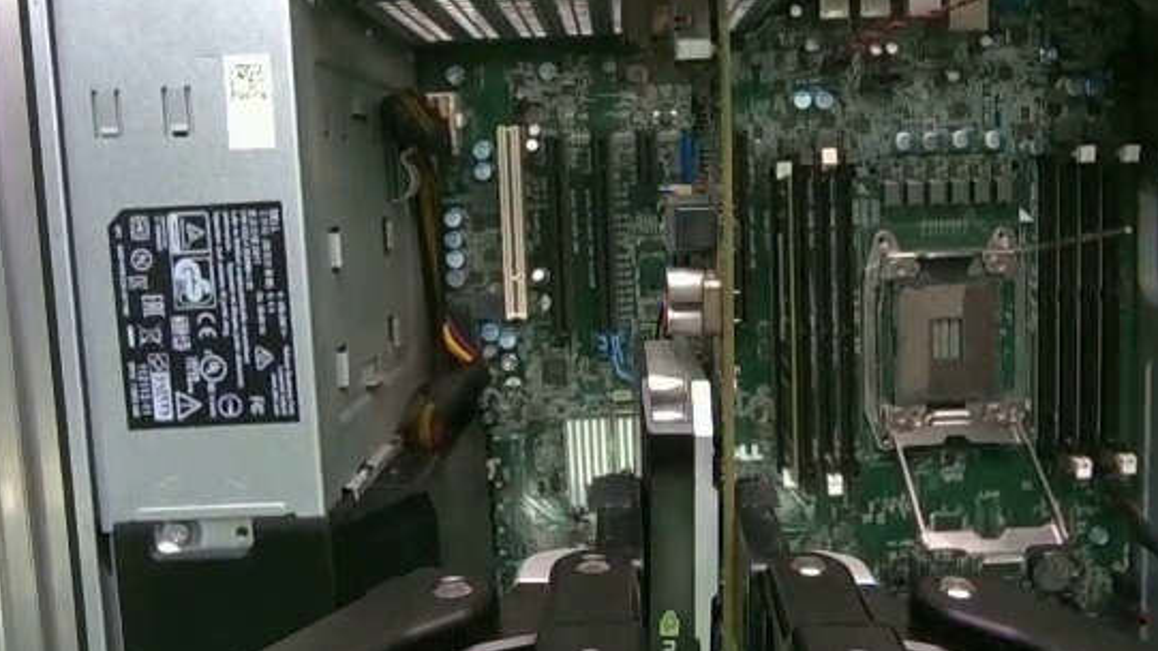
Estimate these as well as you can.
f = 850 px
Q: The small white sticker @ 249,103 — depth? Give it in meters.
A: ~0.236 m.
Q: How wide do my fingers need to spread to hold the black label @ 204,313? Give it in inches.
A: ~2.0 in.
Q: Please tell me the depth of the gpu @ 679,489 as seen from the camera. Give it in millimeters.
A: ~131 mm.
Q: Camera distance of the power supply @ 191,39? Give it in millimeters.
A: ~234 mm.
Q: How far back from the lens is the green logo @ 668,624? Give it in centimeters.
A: ~13.0 cm.
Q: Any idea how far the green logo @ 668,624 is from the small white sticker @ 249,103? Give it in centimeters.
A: ~18.4 cm.
